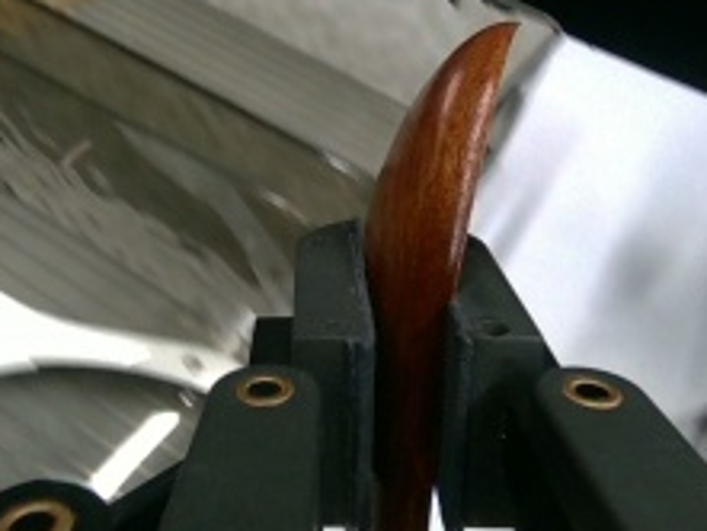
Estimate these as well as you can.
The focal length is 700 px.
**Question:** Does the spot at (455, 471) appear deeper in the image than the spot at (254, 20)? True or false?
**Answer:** false

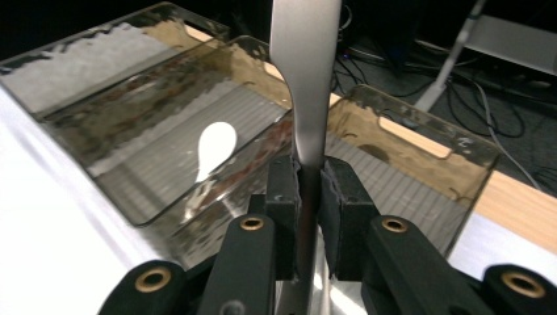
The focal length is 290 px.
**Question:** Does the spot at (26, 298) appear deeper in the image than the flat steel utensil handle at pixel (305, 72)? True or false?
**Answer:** true

